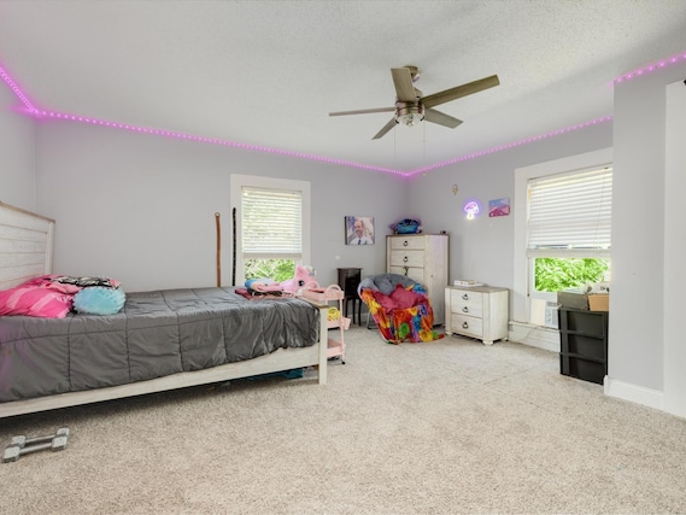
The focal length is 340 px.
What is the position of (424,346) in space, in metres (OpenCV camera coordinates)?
(0.94, 1.03, 4.01)

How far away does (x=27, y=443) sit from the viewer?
1.81 m

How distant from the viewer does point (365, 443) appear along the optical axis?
1938 millimetres

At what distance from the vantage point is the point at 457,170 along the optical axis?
4.96 m

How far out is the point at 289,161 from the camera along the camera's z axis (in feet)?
15.3

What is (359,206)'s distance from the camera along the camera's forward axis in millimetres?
5284

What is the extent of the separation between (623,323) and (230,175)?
13.5 feet

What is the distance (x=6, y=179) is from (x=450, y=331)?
15.6 feet

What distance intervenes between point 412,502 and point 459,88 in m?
2.25

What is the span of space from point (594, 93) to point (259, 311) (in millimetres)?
3271

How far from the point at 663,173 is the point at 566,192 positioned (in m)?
1.52

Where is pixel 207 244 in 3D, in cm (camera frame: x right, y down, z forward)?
(-164, -16, 411)

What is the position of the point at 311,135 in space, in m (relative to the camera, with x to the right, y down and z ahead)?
(-0.36, -1.38, 3.89)

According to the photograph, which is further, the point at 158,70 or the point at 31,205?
the point at 31,205

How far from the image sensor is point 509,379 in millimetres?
2979

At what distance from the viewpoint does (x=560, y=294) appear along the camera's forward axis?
10.4 feet

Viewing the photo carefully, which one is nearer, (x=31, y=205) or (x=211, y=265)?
(x=31, y=205)

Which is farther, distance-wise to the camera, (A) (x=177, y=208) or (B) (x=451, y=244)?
(B) (x=451, y=244)

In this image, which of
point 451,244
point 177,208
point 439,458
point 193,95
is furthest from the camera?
point 451,244

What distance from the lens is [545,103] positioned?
3.11m

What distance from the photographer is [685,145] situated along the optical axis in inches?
89.9

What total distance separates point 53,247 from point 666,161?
202 inches

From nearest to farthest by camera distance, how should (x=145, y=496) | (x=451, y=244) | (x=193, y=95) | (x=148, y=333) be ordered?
(x=145, y=496) < (x=148, y=333) < (x=193, y=95) < (x=451, y=244)
